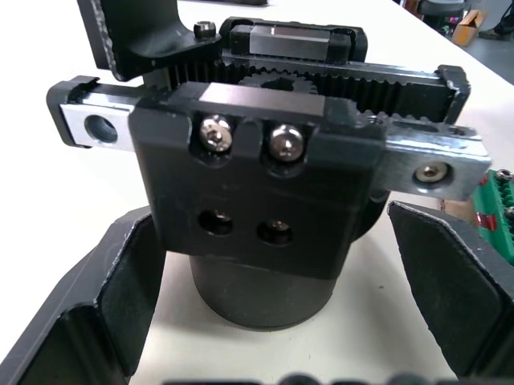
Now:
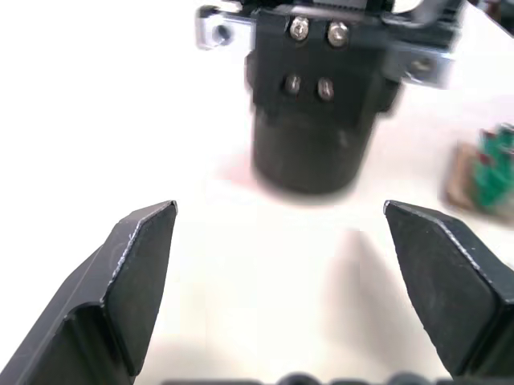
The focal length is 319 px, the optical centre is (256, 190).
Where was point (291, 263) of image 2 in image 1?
out of view
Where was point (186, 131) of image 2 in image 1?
[87, 238]
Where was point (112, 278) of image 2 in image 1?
on the gripper
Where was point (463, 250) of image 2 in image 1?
on the gripper
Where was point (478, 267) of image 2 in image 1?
on the gripper
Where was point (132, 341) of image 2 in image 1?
on the gripper
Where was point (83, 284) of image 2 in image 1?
on the gripper
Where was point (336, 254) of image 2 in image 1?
out of view
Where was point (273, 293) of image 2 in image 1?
out of view
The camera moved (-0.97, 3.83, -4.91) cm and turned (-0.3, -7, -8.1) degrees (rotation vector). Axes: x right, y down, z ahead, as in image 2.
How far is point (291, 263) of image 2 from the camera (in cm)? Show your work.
In image 1: out of view, so can't triangulate
Depth ≈ 10.7 cm
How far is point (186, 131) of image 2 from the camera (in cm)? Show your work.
In image 1: (87, 238)
Lens distortion: small
Corrected for the turn = (87, 238) rotated by (0.3, 7, 8.1) degrees = (130, 213)
Disparity in y = 213 - 131 = 82 px
Pixels from centre = 213 - 190 = 23 px
Depth = (focal length × move down - pixels from centre × move ahead) / disparity = (319 × 3.83 - 23 × (-4.91)) / 82 = (1221.77 - (-112.93)) / 82 = 1334.7 / 82 = 16.3 cm
